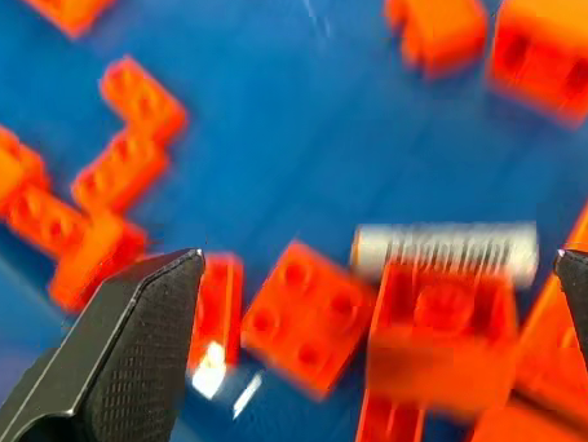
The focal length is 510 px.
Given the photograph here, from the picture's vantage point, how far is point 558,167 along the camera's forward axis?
15.5 cm

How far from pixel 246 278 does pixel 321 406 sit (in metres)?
0.047

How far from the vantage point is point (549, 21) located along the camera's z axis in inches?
5.47

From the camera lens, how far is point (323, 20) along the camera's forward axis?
192 millimetres

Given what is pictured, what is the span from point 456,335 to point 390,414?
2.8 cm

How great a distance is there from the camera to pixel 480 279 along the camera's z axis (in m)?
0.135

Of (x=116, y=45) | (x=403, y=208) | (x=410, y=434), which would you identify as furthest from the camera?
(x=116, y=45)

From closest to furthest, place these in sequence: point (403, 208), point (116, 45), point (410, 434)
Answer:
point (410, 434), point (403, 208), point (116, 45)

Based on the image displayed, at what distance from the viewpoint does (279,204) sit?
17.4 centimetres

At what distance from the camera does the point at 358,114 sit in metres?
0.177

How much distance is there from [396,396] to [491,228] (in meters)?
0.060

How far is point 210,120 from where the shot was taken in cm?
19.0

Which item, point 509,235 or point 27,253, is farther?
point 27,253

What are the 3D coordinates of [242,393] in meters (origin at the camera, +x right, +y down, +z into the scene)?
(-0.015, 0.051, 0.151)

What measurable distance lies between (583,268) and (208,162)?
12.9cm

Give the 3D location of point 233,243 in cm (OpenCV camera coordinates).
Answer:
(-2.0, 0.8, 17.3)

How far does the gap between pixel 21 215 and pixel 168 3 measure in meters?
0.103

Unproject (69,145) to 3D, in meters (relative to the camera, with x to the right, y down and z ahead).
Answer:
(-0.088, -0.029, 0.199)

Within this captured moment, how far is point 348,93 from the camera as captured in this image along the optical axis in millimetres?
180

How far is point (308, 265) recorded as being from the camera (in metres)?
0.148

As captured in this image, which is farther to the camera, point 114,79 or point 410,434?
point 114,79
